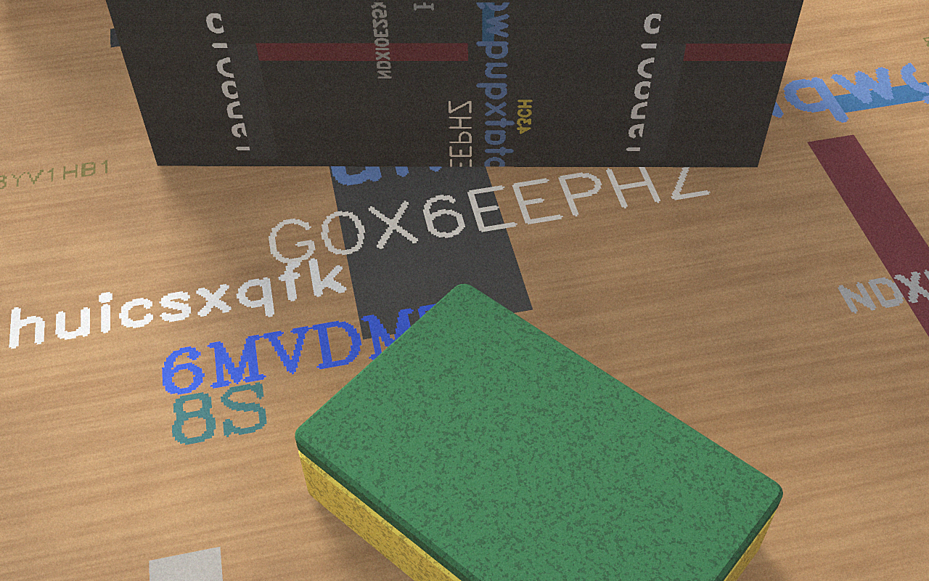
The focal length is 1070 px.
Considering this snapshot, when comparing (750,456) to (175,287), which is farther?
(175,287)

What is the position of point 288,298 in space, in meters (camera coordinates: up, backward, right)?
(-0.002, -0.308, -0.051)

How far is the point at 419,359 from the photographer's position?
26.0 centimetres

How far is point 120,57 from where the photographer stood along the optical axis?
380 millimetres

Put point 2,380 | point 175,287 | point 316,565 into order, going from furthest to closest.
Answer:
point 175,287 → point 2,380 → point 316,565

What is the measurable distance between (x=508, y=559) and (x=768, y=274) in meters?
0.132

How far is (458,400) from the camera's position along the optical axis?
0.252 m

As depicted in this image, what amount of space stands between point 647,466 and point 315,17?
6.05 inches

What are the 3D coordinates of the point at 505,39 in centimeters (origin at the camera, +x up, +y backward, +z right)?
(7.1, -30.3, 1.2)

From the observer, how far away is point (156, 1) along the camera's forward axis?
0.295 metres

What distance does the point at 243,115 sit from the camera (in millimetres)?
326

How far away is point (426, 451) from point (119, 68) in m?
0.209

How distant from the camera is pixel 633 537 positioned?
9.02 inches

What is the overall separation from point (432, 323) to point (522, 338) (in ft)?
0.075

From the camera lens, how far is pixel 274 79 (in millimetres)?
315

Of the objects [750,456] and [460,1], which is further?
[460,1]

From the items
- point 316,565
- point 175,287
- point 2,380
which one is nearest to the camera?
point 316,565

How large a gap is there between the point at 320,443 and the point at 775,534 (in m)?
0.112

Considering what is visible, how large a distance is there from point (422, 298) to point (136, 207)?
0.319 ft

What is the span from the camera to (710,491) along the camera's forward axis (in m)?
0.236

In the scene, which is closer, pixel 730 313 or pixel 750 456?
pixel 750 456

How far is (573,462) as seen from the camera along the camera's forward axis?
0.790 feet

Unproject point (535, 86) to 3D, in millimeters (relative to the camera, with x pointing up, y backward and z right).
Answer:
(60, -316, 21)
